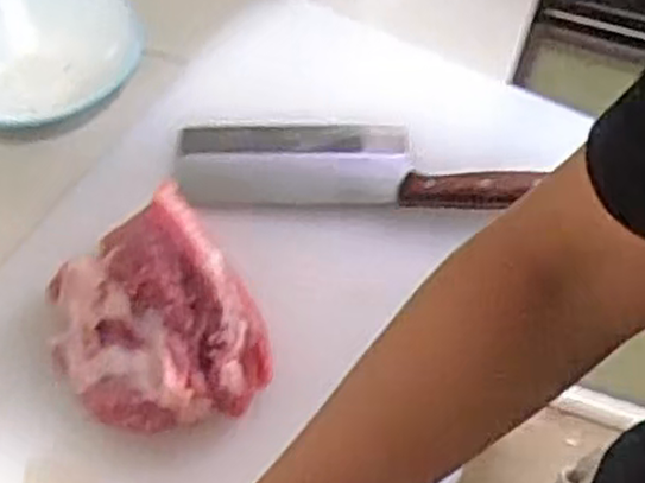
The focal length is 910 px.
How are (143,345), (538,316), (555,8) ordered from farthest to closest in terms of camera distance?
(555,8) → (143,345) → (538,316)

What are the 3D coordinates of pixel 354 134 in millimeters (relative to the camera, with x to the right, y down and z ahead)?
(26, -86, 735)

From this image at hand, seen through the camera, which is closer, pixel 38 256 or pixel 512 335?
pixel 512 335

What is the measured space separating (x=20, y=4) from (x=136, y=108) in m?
0.13

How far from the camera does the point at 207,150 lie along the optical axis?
2.371ft

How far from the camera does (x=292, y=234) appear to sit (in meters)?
0.68

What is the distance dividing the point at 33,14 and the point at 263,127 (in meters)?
0.23

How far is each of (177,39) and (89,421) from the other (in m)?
0.38

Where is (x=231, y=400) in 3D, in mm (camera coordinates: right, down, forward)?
(-58, 102, 579)

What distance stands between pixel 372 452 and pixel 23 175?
45.3 centimetres

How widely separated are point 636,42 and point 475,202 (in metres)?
0.34

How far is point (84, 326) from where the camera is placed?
0.60 m

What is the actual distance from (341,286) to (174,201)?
14.0 cm

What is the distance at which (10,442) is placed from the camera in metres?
0.58

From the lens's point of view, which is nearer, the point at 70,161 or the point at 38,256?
the point at 38,256

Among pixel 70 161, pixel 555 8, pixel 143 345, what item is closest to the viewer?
pixel 143 345

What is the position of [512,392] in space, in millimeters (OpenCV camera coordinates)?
(81, 65, 397)

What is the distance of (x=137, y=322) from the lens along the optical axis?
590 millimetres

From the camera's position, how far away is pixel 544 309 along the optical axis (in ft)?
1.24

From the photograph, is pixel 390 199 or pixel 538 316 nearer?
pixel 538 316

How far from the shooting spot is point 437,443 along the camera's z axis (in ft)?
1.32

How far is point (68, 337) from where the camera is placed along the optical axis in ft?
1.98

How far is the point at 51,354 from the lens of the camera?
0.61 m
